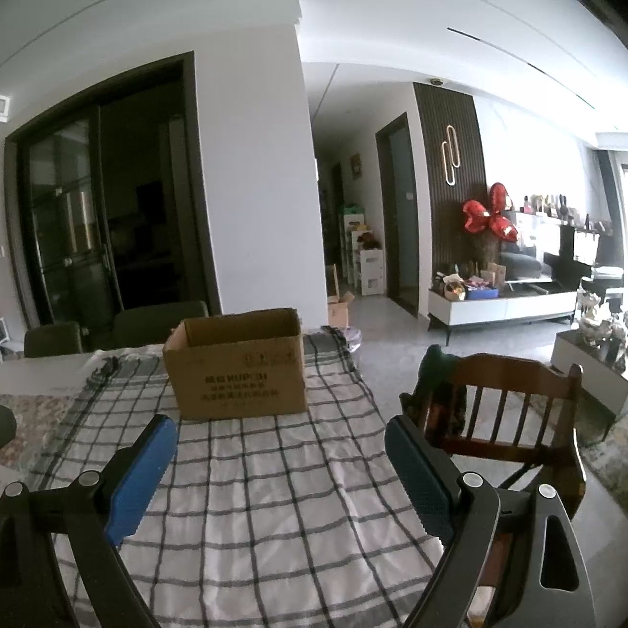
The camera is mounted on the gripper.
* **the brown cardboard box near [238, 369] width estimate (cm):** 23
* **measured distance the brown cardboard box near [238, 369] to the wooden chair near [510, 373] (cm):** 51
